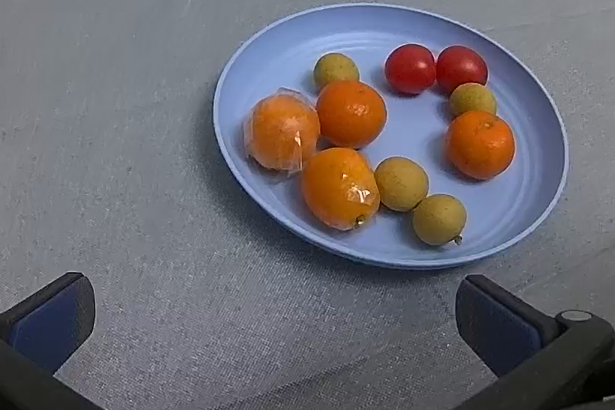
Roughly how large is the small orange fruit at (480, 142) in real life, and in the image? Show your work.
Physical size ~ 3.6 cm
Endpoints: (467, 176), (492, 114)
Size in pixels = sqrt((492 - 467)**2 + (176 - 114)**2) = 67 px
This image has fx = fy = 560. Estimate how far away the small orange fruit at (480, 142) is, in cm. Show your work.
Depth = focal length * physical size / size in pixels = 560 * 3.6 / 67 = 30.1 cm
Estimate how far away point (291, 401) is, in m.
0.215
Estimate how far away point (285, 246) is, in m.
0.267
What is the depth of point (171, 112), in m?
0.331
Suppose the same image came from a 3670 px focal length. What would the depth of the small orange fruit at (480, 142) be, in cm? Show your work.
Depth = focal length * physical size / size in pixels = 3670 * 3.6 / 67 = 197.2 cm
